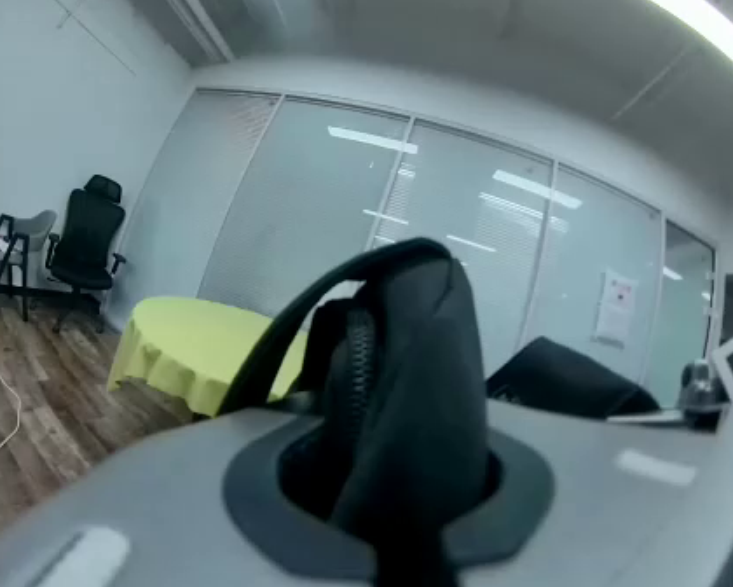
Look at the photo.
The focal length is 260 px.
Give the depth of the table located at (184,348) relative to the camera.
0.77 m.
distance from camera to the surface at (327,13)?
1.76 m.
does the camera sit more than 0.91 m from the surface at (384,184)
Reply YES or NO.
YES.
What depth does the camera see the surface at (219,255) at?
1.78 m.
